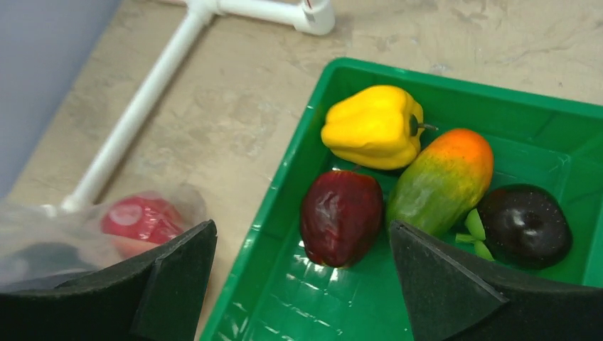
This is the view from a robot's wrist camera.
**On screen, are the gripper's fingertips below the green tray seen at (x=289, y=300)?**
No.

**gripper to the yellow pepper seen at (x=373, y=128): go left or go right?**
Right.

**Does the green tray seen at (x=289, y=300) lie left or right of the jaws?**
Left.

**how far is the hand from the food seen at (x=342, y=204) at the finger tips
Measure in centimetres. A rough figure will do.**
10 centimetres.

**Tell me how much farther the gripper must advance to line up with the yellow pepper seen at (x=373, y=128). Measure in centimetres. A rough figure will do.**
13 centimetres.

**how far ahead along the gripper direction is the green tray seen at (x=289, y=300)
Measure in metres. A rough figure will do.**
0.04 metres.

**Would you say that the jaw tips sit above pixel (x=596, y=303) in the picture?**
Yes.

